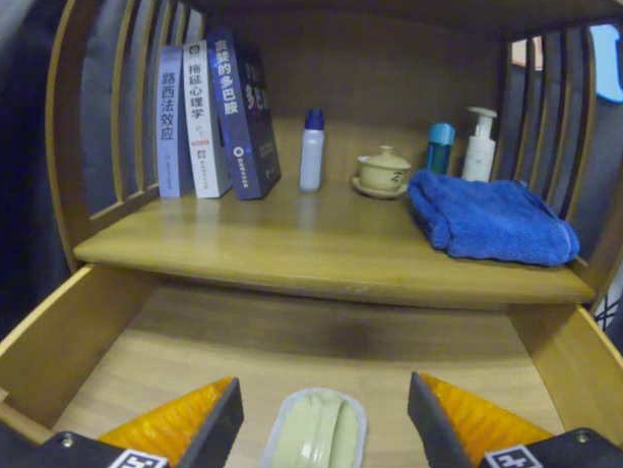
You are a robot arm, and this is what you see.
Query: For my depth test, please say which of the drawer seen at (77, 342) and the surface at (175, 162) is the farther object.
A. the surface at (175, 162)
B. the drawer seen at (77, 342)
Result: A.
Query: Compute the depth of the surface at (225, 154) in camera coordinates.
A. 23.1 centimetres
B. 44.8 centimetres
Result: B.
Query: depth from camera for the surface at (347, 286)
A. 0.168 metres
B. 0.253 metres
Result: B.
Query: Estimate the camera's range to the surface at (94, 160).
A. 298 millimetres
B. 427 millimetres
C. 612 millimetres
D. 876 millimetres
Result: C.
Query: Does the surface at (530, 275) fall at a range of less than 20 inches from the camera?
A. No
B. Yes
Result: B.
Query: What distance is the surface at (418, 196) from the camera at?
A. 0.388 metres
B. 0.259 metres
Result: A.
